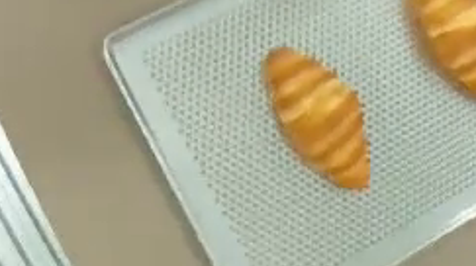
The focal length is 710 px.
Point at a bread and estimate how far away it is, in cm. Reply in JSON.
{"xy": [314, 106], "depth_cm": 60.6}
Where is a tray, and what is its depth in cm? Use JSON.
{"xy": [292, 243], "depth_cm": 64.3}
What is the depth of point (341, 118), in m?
0.611
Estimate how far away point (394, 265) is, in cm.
66.4
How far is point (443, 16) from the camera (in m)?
0.651
